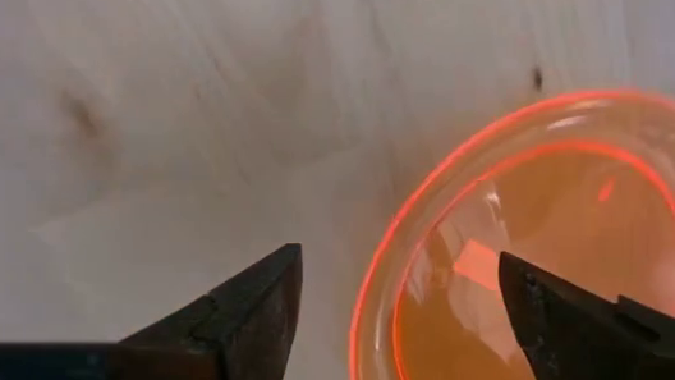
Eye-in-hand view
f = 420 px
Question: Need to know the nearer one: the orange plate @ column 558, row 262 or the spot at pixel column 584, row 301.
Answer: spot at pixel column 584, row 301

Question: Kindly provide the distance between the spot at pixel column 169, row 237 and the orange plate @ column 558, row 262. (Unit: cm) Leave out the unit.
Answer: 13.2

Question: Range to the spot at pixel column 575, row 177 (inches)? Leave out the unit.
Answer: 5.4

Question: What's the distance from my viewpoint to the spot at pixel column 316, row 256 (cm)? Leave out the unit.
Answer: 13.3

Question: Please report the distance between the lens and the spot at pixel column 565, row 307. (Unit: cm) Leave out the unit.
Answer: 7.3

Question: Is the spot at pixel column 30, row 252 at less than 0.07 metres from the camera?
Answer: No.

